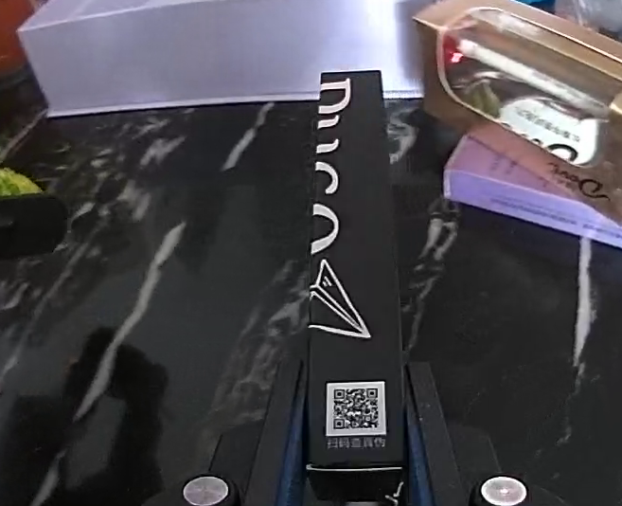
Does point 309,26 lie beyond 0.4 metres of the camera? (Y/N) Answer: N.
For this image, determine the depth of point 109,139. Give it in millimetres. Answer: 287 millimetres.
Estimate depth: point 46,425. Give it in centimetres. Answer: 18.0 centimetres.
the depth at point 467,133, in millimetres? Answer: 218 millimetres.
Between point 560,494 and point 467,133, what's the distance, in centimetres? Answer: 13.8 centimetres.
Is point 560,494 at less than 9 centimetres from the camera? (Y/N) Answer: N.
